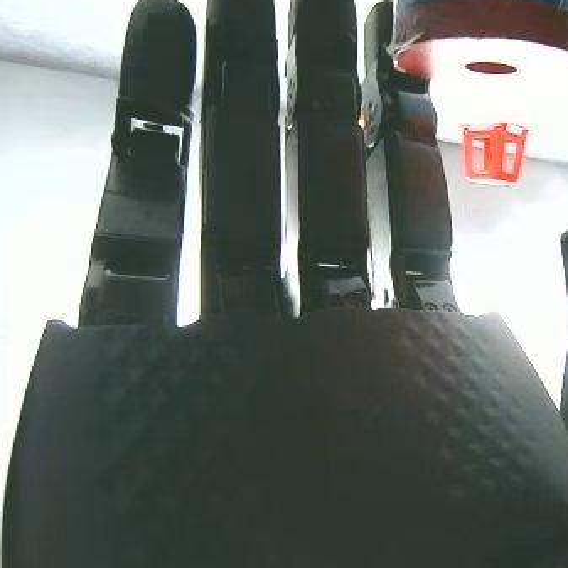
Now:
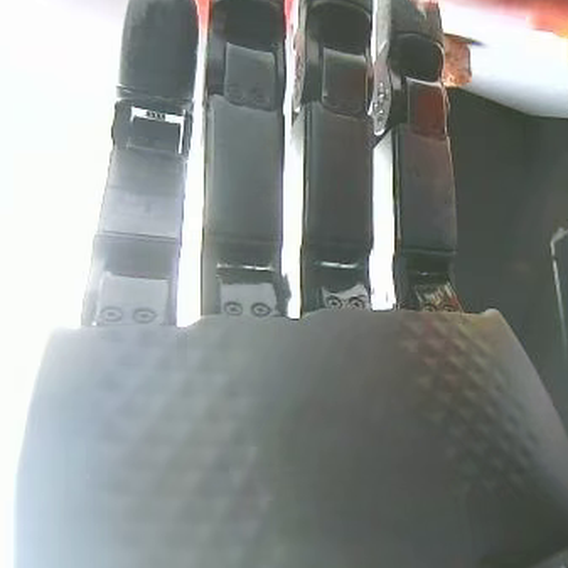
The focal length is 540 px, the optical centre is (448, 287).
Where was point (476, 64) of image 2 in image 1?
out of view
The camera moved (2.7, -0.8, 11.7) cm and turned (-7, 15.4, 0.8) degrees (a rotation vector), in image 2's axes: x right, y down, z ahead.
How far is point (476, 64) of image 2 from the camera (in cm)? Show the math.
In image 1: out of view, so can't triangulate
Depth by eye ~ 47.0 cm
